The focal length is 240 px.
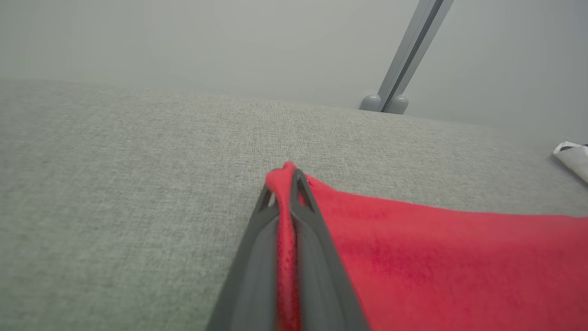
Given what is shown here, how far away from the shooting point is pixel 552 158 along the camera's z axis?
0.671 feet

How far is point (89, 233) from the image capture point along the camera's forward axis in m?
0.097

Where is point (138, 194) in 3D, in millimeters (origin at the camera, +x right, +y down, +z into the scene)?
(-76, 14, 114)

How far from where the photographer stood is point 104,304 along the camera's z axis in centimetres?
8.0

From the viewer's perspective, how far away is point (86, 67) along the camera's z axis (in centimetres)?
45.8

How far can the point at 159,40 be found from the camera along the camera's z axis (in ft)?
1.373

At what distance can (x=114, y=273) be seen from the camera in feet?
0.287

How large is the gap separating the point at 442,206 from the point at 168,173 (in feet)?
0.507

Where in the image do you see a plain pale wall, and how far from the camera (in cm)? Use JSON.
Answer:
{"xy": [177, 31], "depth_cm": 40.8}

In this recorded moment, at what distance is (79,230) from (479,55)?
24.62 inches

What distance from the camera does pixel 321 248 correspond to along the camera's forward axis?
70 mm

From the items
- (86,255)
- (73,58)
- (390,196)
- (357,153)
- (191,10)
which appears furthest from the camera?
(73,58)

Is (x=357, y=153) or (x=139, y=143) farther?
(x=357, y=153)

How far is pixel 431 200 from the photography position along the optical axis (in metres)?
0.137

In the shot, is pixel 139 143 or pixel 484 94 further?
pixel 484 94

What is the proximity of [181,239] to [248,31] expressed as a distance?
409 millimetres

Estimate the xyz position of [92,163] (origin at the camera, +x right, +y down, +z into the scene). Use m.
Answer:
(-0.108, -0.001, 0.123)

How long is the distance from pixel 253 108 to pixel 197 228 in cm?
11.5
